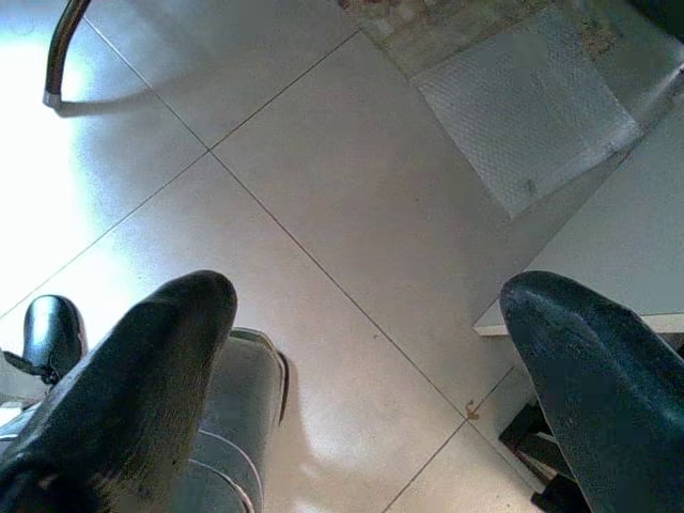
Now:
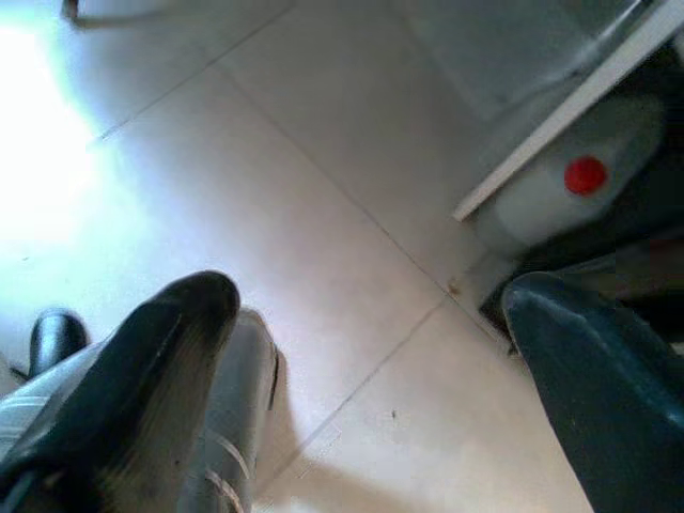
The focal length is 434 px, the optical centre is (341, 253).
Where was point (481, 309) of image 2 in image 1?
[502, 436]
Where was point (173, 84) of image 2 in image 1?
[166, 179]
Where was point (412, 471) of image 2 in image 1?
out of view
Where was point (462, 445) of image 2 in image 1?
out of view
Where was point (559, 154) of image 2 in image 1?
hidden
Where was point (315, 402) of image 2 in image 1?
out of view
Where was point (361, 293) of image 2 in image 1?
[371, 420]
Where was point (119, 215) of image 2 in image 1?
hidden
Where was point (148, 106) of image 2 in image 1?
[137, 206]
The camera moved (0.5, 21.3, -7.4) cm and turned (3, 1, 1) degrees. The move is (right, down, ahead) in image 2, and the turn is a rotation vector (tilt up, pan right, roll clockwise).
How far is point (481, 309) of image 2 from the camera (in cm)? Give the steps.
Same point in image 1: (502, 436)
Lens distortion: small
With the camera's turn undone = (502, 436) rotated by (-3, -1, -1) degrees = (501, 459)
Shift in y = 459 - 309 = 150 px
Pixels from centre = 459 - 253 = 206 px
Depth = (focal length × move down - pixels from centre × move ahead) / shift = (434 × 21.3 - 206 × (-7.4)) / 150 = (9244.2 - (-1524.4)) / 150 = 10768.6 / 150 = 71.8 cm
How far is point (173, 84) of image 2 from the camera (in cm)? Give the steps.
Same point in image 1: (166, 179)
Lens distortion: small
With the camera's turn undone = (166, 179) rotated by (-3, -1, -1) degrees = (157, 205)
Shift in y = 205 - 84 = 121 px
Pixels from centre = 205 - 253 = -48 px
Depth = (focal length × move down - pixels from centre × move ahead) / shift = (434 × 21.3 - (-48) × (-7.4)) / 121 = (9244.2 - 355.2) / 121 = 8889 / 121 = 73.5 cm
